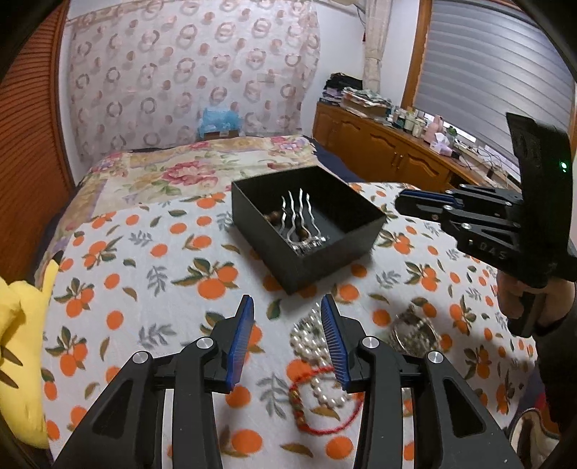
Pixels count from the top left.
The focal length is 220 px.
Q1. ok so the floral bedspread at <202, 166> and the silver wavy hair comb at <297, 216>, which one is further away from the camera in this shot
A1. That would be the floral bedspread.

Q2. In this picture, how far from the camera is the orange-print cloth at <144, 252>?
A2. Roughly 0.214 m.

Q3. what is distance of the wooden cabinet at <390, 152> to the camera
A3. About 1.358 m from the camera.

Q4. Estimate the true distance between the orange-print cloth at <144, 252> and the wooden cabinet at <390, 152>.
A4. Looks like 1.596 m.

Q5. The spot at <136, 224> and the spot at <462, 215>: which of them is farther from the lens?
A5. The spot at <136, 224>.

Q6. camera distance: the spot at <135, 128> less than the spot at <172, 275>? Reply YES or NO.
A6. NO.

Q7. Okay, the spot at <295, 273> versus the spot at <432, 286>: which one's closer to the camera?
A7. The spot at <295, 273>, I think.

